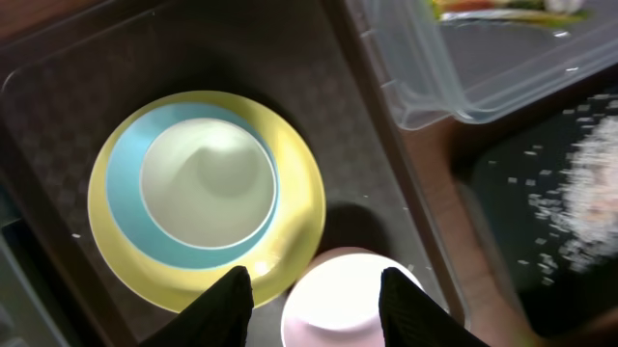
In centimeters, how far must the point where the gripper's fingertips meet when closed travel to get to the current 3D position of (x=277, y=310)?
21.8

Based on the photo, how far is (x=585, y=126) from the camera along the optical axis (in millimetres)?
293

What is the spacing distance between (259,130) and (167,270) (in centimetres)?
14.8

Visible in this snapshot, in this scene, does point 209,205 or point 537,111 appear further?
point 537,111

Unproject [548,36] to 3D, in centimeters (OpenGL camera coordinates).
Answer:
(20.8, 12.1, -27.2)

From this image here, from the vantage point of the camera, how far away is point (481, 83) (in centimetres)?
27.4

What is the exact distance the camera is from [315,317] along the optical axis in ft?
0.963

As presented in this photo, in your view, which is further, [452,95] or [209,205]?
[209,205]

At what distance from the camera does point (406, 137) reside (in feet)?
0.921

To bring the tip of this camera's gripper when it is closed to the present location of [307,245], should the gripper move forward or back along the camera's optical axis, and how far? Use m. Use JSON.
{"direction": "forward", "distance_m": 0.174}

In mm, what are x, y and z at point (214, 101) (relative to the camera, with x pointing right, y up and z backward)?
(-75, 56, -243)

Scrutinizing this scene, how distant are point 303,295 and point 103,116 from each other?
0.228 metres

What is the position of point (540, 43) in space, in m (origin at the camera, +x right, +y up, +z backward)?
(0.202, 0.115, -0.274)

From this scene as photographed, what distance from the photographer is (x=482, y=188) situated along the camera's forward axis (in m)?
0.293

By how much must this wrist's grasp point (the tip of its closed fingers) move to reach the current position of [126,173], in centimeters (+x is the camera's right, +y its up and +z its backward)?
(-12.5, 3.4, -11.8)

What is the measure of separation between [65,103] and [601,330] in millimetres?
555

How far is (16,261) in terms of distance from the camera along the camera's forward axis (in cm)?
23.2

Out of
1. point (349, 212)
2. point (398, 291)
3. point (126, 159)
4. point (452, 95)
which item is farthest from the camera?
point (349, 212)

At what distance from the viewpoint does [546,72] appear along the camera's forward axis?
0.270 m

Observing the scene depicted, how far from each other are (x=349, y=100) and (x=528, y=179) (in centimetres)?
18.9

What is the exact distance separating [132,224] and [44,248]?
0.119 meters

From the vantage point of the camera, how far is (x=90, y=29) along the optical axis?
0.244 m

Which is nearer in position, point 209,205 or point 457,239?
point 209,205

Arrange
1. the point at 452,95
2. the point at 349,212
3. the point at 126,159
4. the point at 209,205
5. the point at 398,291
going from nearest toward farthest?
the point at 398,291, the point at 452,95, the point at 126,159, the point at 209,205, the point at 349,212

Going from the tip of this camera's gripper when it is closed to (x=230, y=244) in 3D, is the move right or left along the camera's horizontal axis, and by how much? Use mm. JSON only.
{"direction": "left", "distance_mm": 55}

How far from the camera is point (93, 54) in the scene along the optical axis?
24.7cm

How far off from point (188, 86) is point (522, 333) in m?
0.401
